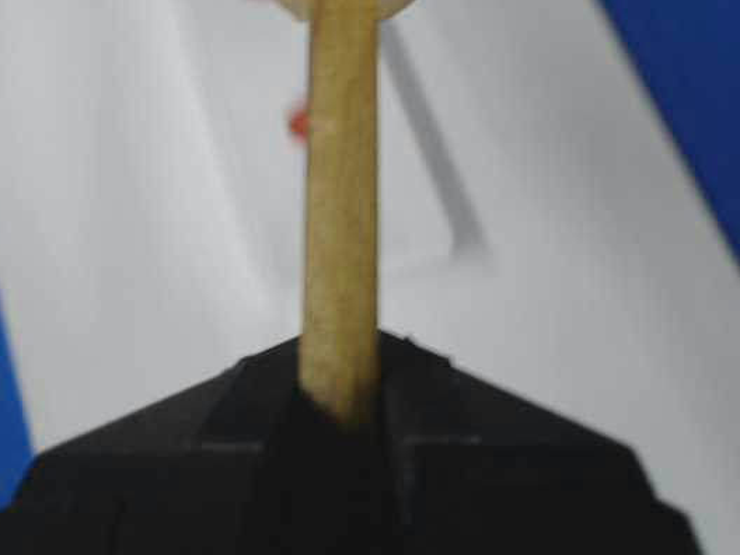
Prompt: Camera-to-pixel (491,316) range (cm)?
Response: 30.7 centimetres

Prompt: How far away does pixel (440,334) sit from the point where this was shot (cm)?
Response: 30.6 centimetres

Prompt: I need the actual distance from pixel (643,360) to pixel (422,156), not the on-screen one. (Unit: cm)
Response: 10.5 centimetres

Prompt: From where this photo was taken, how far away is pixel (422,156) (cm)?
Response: 33.1 centimetres

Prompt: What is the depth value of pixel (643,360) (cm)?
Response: 29.7 centimetres

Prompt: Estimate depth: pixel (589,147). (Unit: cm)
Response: 33.0 centimetres

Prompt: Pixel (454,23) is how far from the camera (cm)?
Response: 35.4 centimetres

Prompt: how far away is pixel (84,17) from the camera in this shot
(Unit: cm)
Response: 35.9 centimetres

